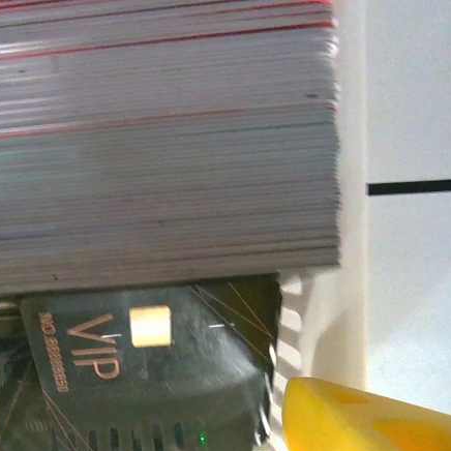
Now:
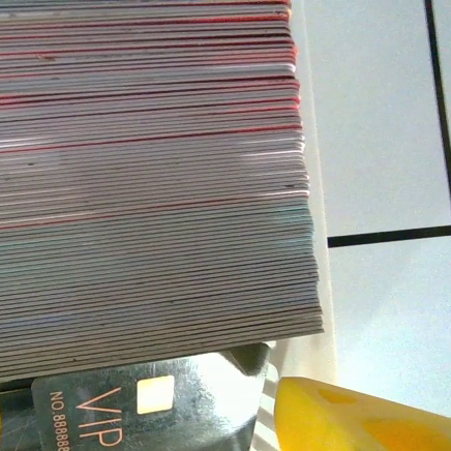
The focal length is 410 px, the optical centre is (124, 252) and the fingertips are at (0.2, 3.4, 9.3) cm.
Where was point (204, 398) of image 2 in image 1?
[205, 335]
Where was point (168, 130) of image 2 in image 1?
[169, 32]
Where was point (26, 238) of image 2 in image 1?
[13, 149]
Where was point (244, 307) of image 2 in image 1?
[247, 233]
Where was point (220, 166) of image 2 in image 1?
[229, 72]
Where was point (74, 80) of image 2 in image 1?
out of view
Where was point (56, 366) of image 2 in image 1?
[40, 284]
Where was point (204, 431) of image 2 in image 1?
[208, 373]
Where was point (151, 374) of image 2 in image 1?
[143, 303]
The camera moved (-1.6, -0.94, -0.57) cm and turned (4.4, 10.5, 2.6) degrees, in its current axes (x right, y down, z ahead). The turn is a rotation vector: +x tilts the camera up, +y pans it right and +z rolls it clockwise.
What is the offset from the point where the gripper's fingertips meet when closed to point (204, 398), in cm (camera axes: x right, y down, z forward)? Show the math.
In image 1: (205, 335)
Lens distortion: small
Without the rotation = (205, 335) rotated by (-4.4, -10.5, -2.6) degrees = (134, 364)
Shift in x = 134 - 204 = -70 px
Pixels from centre = 134 - 124 = 10 px
Depth = (focal length × move right - pixels from centre × move ahead) / shift = (410 × (-1.6) - 10 × (-0.57)) / (-70) = (-656 - (-5.7)) / (-70) = -650.3 / (-70) = 9.3 cm
Right of the camera = (x - centre x) × depth / focal length = (204 - 124) × 9.3 / 410 = 1.8 cm
Down from the camera = (y - centre y) × depth / focal length = (398 - 252) × 9.3 / 410 = 3.3 cm
From the fingertips = (right, down, depth) - fingertips = (1.8, 3.3, 9.3) - (0.2, 3.4, 9.3) = (1.6, -0.1, 0.0) cm
Would closing now pinch that exact spot? yes
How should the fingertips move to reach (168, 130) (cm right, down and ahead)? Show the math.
In image 1: (169, 32)
Lens distortion: small
Without the rotation = (169, 32) rotated by (-4.4, -10.5, -2.6) degrees = (84, 71)
Shift in x = 84 - 168 = -84 px
Pixels from centre = 84 - 124 = -40 px
Depth = (focal length × move right - pixels from centre × move ahead) / shift = (410 × (-1.6) - (-40) × (-0.57)) / (-84) = (-656 - 22.8) / (-84) = -678.8 / (-84) = 8.1 cm
Right of the camera = (x - centre x) × depth / focal length = (168 - 124) × 8.1 / 410 = 0.9 cm
Down from the camera = (y - centre y) × depth / focal length = (130 - 252) × 8.1 / 410 = -2.4 cm
From the fingertips = (right, down, depth) - fingertips = (0.9, -2.4, 8.1) - (0.2, 3.4, 9.3) = (0.7, -5.8, -1.2) cm
Would closing now pinch that exact spot? no
